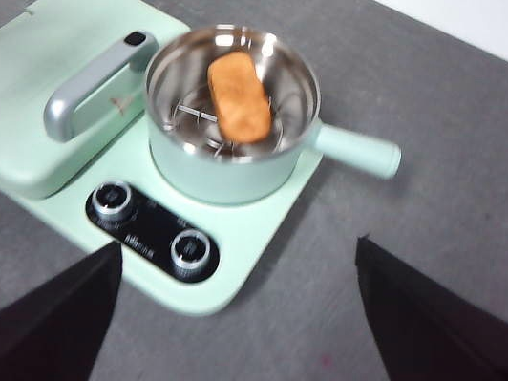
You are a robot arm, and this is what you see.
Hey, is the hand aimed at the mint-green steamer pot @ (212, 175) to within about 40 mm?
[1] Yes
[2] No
[2]
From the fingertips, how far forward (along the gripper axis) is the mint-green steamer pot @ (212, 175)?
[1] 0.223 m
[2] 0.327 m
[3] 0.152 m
[1]
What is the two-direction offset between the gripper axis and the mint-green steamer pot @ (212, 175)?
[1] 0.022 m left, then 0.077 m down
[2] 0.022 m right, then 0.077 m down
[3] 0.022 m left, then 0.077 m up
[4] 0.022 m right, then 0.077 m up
[1]
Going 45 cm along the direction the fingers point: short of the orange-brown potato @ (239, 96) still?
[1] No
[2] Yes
[1]
